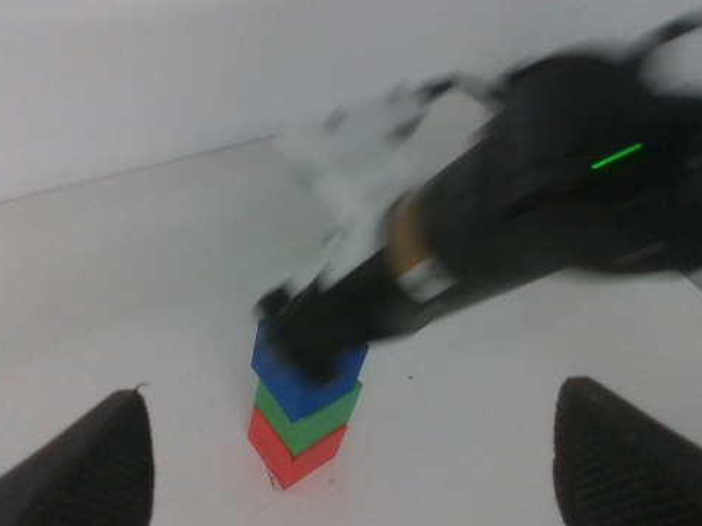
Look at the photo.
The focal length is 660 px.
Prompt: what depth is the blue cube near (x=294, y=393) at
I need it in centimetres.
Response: 40.7cm

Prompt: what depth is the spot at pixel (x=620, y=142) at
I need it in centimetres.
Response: 19.4cm

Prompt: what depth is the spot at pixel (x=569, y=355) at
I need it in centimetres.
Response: 62.2cm

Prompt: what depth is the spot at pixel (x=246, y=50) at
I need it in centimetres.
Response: 68.8cm

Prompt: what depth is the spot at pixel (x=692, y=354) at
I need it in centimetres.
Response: 65.0cm

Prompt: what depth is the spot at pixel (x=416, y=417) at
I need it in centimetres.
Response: 55.0cm

